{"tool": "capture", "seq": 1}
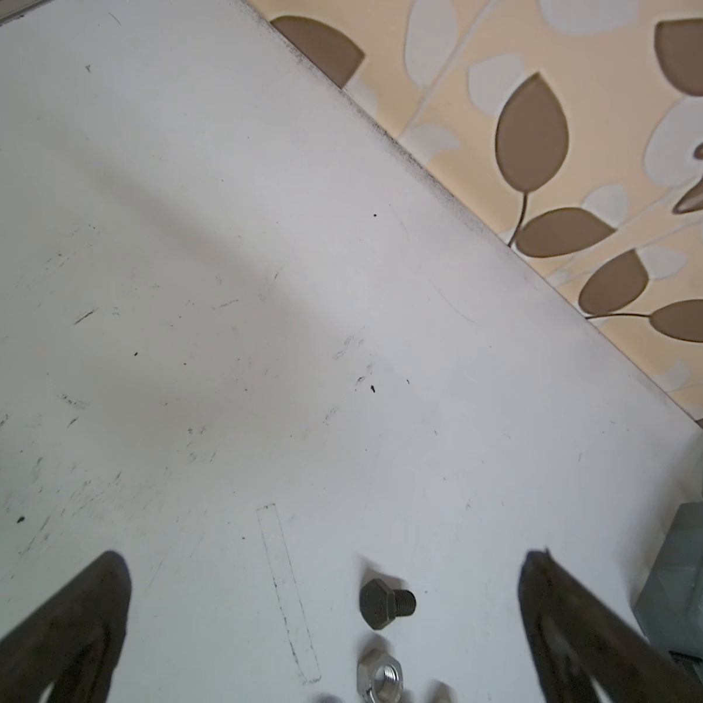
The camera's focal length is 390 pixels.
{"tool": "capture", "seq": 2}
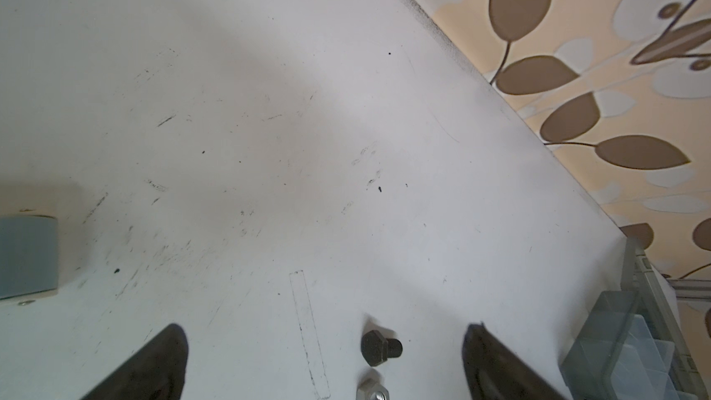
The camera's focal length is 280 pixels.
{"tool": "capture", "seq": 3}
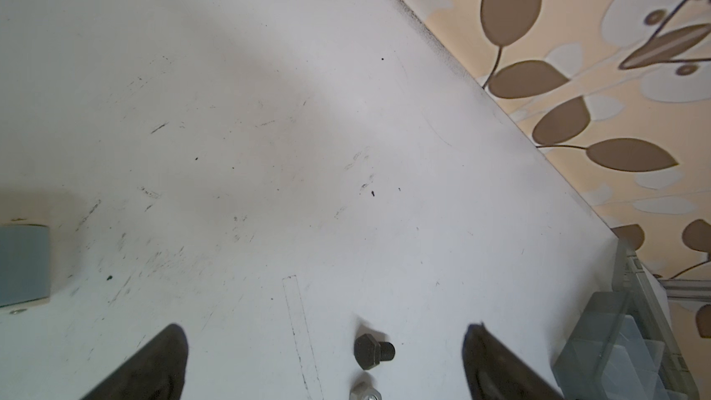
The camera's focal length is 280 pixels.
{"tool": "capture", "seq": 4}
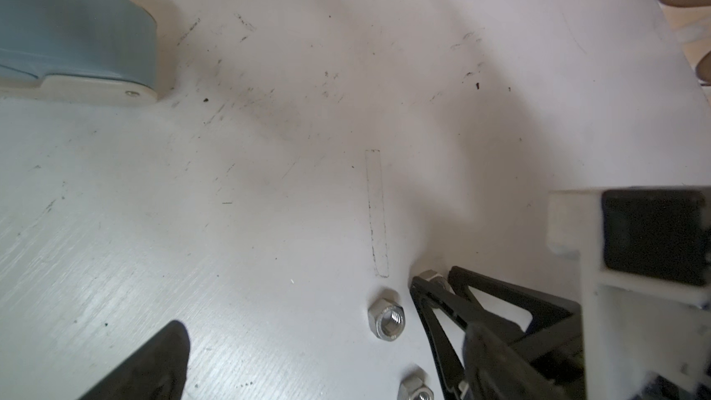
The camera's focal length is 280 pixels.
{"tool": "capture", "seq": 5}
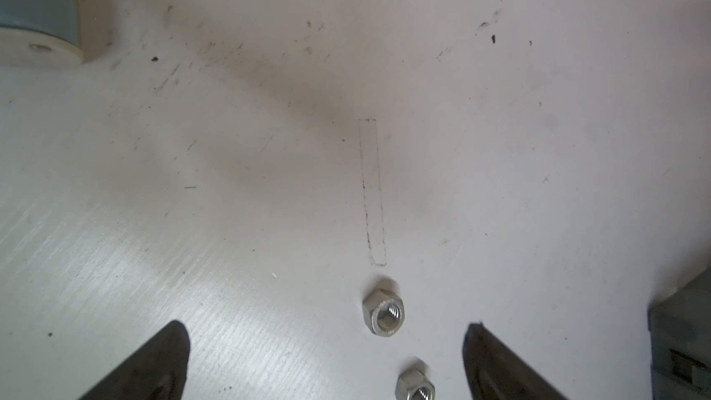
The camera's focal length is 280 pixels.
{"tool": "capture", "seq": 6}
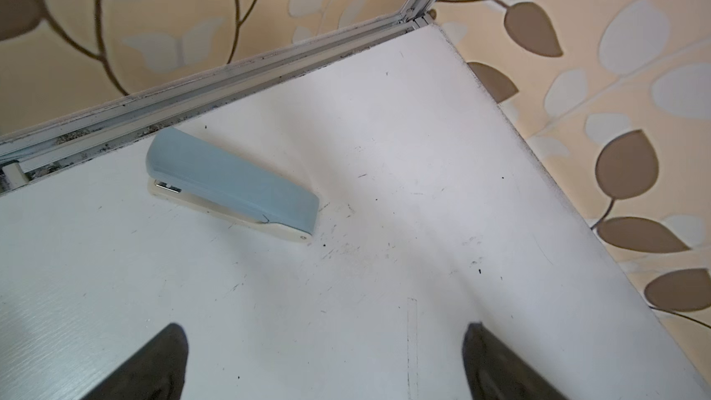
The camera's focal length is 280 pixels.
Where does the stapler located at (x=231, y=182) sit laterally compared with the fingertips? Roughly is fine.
Left 3 inches
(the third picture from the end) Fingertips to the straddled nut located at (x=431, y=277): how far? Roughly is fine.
6 inches
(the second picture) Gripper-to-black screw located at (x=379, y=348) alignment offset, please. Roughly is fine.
Right 2 inches; down 5 inches
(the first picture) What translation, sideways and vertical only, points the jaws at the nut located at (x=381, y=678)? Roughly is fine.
Right 1 inch; down 7 inches
